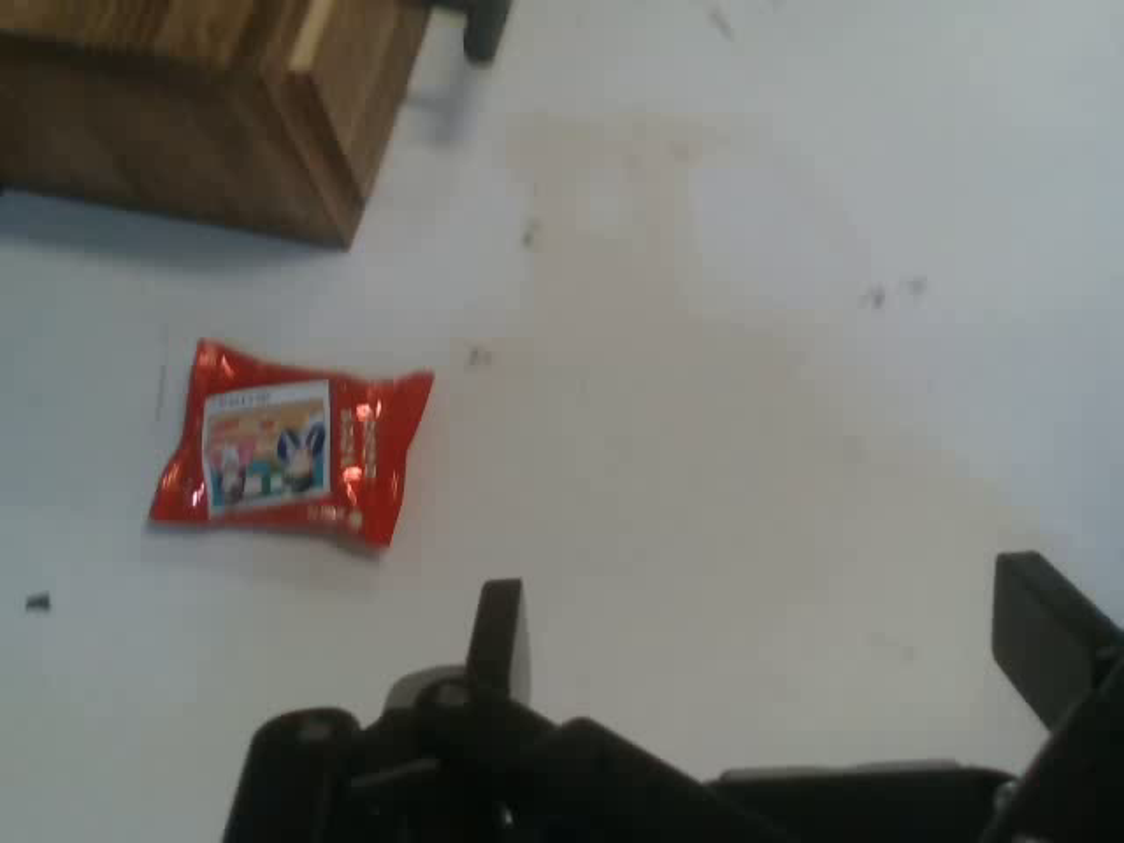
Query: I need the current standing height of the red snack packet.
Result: 1.8 cm.
